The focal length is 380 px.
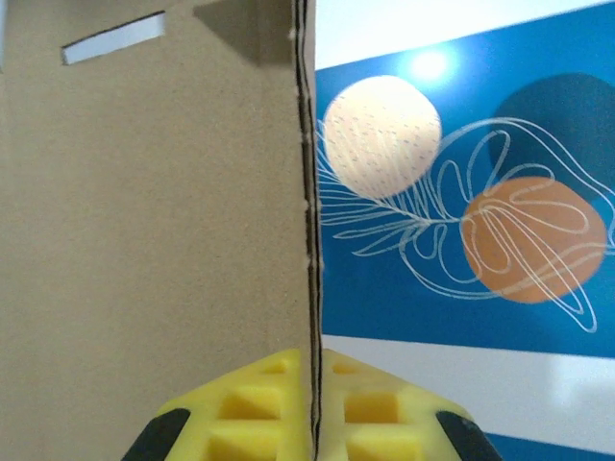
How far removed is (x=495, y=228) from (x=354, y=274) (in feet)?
0.686

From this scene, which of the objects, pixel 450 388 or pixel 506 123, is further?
pixel 450 388

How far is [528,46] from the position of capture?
45.4 cm

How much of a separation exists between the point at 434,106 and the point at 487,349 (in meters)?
0.340

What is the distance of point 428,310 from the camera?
544mm

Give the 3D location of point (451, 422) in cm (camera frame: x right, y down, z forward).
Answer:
(2.3, 3.1, 6.0)

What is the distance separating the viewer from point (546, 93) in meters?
0.452

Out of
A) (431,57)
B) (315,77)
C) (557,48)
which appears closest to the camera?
(557,48)

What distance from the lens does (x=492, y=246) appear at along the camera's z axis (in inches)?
19.59

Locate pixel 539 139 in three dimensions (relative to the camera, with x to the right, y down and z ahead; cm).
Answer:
(28.8, -11.2, 46.1)

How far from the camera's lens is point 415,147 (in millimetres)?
524

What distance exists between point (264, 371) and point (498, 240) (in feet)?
1.615

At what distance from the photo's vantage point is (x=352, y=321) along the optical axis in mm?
596

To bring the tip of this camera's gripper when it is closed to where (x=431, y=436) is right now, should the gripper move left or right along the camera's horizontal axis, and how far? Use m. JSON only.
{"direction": "right", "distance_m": 0.018}

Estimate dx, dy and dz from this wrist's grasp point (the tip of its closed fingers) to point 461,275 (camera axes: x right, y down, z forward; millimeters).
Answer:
(214, 28, 425)

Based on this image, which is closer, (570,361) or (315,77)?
(570,361)

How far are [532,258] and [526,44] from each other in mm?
265

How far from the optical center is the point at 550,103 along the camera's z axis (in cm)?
45.2

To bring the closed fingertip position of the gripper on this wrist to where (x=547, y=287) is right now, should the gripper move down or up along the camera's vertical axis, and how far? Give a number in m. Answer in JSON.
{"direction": "down", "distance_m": 0.039}

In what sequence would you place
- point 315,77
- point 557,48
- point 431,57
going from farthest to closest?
point 315,77
point 431,57
point 557,48

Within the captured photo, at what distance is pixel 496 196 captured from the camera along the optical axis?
488 millimetres

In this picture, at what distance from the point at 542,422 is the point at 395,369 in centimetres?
19.9

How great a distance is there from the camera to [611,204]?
0.439 metres

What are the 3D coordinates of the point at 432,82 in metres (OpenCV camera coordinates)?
(0.171, -0.199, 0.504)

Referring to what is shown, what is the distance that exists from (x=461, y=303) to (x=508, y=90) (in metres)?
0.284

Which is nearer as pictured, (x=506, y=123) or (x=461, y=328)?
(x=506, y=123)

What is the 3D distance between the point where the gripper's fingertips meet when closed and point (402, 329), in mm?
505
